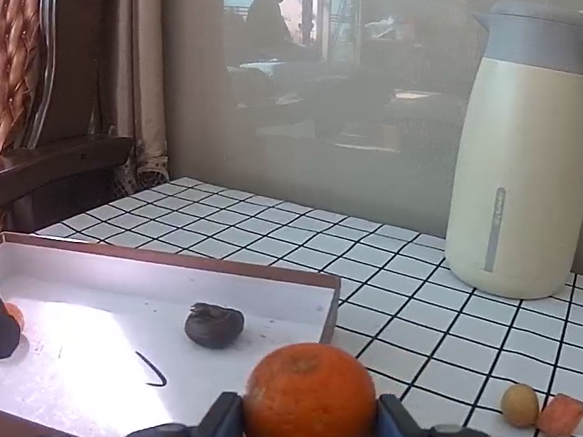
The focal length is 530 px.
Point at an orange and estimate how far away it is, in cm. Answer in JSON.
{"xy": [308, 398], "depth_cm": 12.9}
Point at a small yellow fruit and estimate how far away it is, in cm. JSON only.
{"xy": [518, 405], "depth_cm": 31.1}
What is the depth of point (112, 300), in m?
0.437
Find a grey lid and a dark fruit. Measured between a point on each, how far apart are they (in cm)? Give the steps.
Grey lid: at (529, 10), depth ≈ 37.8 cm
Dark fruit: at (213, 328), depth ≈ 37.6 cm
Gap across the image ≈ 36.5 cm
Depth gap = 37.8 - 37.6 = 0.2 cm
Straight-line distance = √(gap across the image² + depth gap²) = √(36.5² + 0.2²) = 36.5 cm
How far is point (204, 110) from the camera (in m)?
0.759
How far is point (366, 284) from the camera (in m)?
0.493
